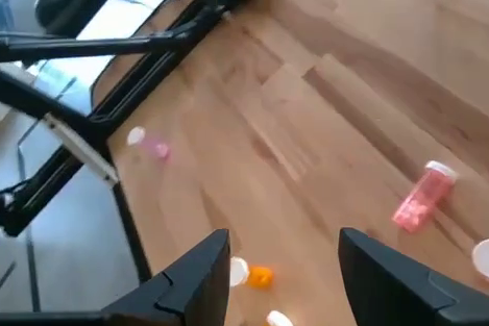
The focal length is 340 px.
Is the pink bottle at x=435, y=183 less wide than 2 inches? Yep
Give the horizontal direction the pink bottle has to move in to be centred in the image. left
